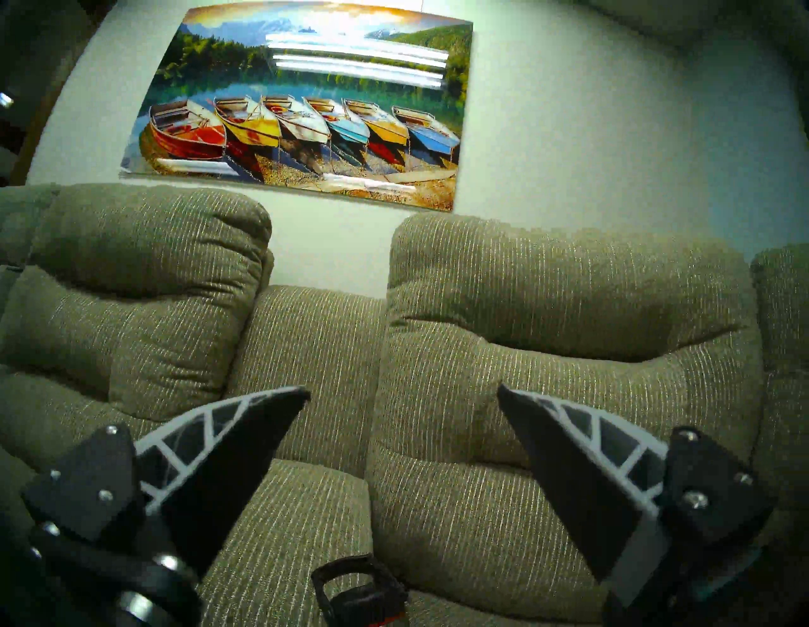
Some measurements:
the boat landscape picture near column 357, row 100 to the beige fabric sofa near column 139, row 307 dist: 35.6 inches.
